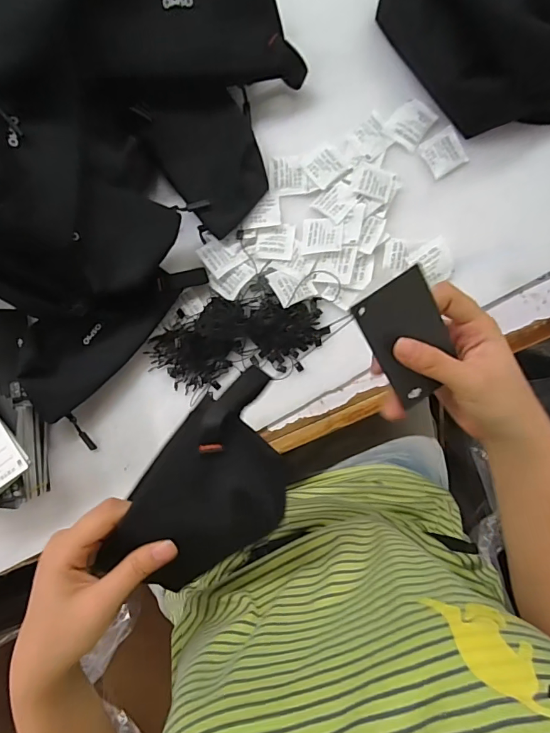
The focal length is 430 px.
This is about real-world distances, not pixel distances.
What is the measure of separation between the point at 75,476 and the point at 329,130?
1.508ft

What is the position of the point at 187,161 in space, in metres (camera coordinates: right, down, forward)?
(-0.090, -0.202, 0.460)

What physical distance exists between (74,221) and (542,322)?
467 millimetres

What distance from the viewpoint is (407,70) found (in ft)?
1.60

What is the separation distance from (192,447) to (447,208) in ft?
1.28

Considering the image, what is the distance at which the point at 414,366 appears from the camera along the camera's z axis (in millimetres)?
293

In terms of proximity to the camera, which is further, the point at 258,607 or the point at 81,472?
the point at 81,472

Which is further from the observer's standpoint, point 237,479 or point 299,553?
point 299,553

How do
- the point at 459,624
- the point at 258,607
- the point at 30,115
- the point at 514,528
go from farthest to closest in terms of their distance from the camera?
the point at 30,115, the point at 514,528, the point at 258,607, the point at 459,624

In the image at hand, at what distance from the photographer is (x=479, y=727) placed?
0.18 m

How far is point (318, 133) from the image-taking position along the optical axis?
487 millimetres

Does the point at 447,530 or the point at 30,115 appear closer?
the point at 30,115

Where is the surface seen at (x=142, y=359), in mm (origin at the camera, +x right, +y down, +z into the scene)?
(-145, -4, 464)

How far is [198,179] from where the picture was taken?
45.7 centimetres

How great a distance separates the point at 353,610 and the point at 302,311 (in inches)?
11.58

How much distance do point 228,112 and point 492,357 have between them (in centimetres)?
36.2

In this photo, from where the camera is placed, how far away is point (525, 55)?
42.4 centimetres

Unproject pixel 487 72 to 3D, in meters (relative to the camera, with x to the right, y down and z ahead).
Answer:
(0.189, -0.260, 0.439)

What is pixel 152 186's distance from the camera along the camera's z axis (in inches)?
18.85

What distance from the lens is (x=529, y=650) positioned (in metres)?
0.21

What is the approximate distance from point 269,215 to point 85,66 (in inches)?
8.38

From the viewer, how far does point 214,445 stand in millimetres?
241

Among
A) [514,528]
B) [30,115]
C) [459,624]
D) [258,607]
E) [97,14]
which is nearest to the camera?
[459,624]
